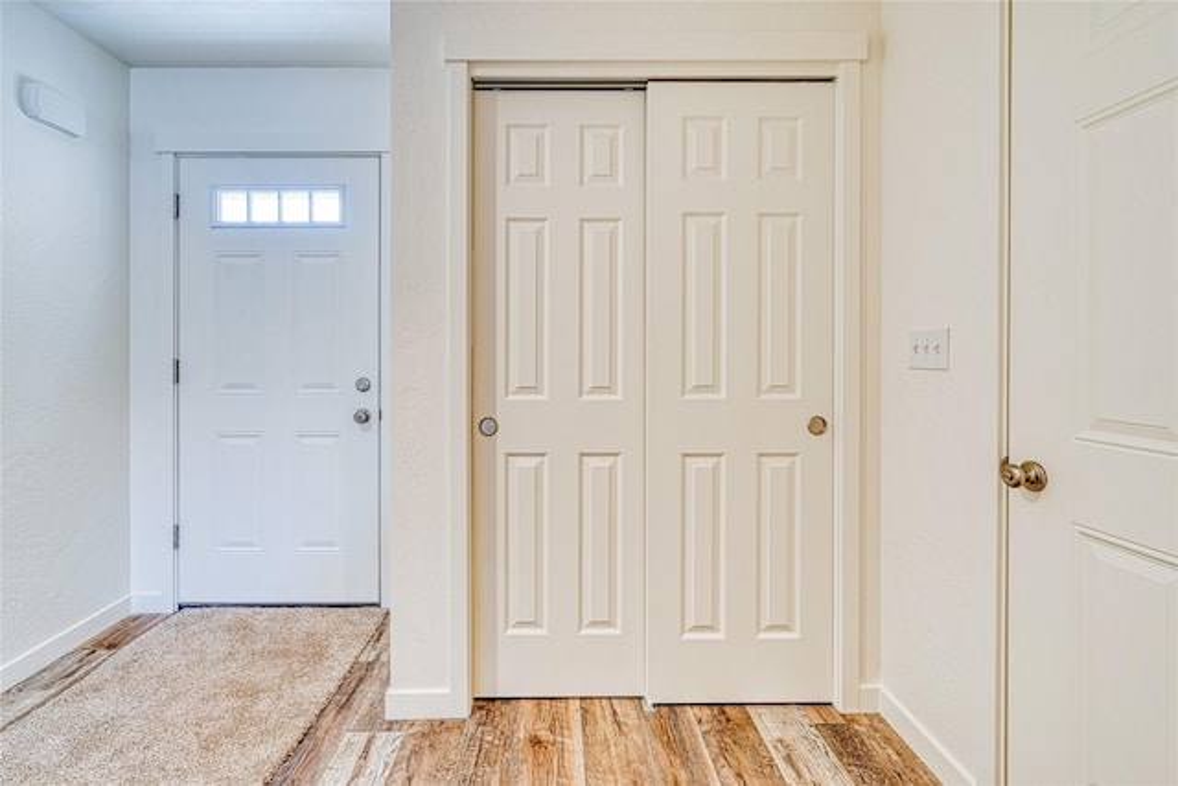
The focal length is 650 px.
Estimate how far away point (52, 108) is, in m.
2.371
